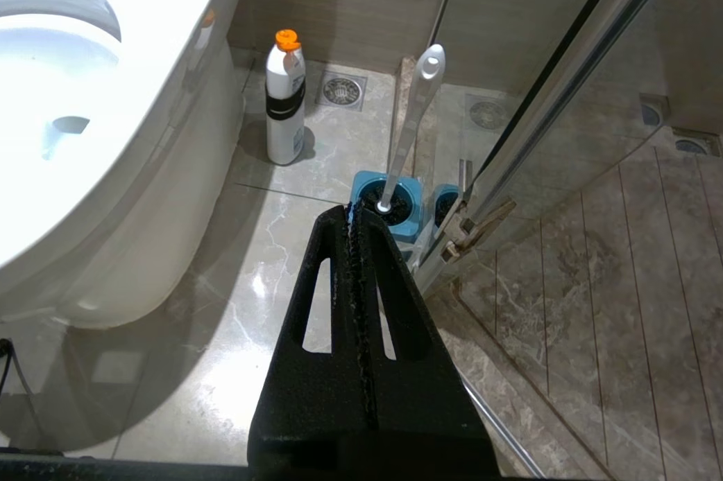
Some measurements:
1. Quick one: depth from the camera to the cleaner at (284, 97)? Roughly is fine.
about 699 millimetres
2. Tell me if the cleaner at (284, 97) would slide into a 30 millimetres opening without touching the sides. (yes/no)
no
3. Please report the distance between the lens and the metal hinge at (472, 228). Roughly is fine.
about 444 millimetres
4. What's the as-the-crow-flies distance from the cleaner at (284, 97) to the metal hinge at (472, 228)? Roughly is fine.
about 384 millimetres
